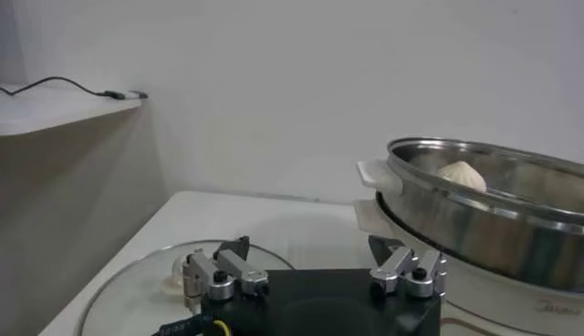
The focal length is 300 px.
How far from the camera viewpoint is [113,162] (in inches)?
30.08

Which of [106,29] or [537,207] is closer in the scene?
[537,207]

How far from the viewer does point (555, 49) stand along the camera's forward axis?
636mm

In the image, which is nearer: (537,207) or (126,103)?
(537,207)

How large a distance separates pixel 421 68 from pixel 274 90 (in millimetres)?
328

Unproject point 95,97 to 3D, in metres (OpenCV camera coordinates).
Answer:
(-0.399, -0.153, 0.605)

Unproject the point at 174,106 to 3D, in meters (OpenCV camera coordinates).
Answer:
(-0.278, -0.157, 0.710)

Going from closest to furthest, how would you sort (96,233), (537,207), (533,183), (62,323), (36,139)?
1. (537,207)
2. (62,323)
3. (533,183)
4. (36,139)
5. (96,233)

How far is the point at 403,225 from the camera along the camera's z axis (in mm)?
349

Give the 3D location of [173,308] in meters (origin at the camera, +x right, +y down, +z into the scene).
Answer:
(-0.154, 0.176, 0.390)

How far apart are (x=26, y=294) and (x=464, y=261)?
1.192 metres

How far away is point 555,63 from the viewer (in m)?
0.645

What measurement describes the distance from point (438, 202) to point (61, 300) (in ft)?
3.632

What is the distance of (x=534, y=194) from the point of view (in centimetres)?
46.8

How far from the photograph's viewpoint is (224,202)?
71.6 centimetres

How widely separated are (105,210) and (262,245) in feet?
1.696

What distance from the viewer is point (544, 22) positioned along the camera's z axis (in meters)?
0.621

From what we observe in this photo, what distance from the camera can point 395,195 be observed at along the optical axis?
35.8cm

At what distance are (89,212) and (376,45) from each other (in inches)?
33.18

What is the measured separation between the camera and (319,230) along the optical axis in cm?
62.6

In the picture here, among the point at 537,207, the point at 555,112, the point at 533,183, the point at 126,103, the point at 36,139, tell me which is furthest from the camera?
the point at 36,139

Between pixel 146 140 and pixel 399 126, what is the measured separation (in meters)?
0.611

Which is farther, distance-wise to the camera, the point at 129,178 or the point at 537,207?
the point at 129,178
